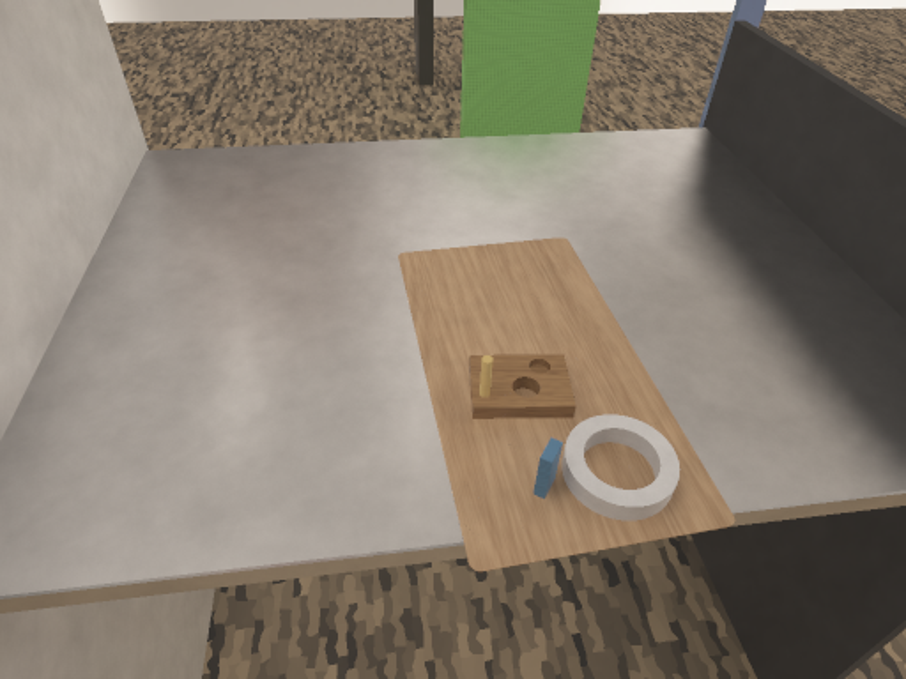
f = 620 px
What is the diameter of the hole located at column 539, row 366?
2.5 cm
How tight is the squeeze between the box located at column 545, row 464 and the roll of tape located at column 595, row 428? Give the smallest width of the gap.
1.0 cm
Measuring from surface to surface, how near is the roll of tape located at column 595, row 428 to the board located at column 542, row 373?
2.3 cm
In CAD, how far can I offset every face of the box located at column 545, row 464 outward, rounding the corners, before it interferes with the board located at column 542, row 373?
7.4 cm
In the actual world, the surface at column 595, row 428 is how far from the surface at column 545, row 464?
9.8 cm
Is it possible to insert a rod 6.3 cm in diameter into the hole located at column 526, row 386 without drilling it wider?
No
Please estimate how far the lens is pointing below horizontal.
42 deg
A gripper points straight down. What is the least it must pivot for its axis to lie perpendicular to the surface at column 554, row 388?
0 deg
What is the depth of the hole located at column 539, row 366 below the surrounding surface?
1.0 cm
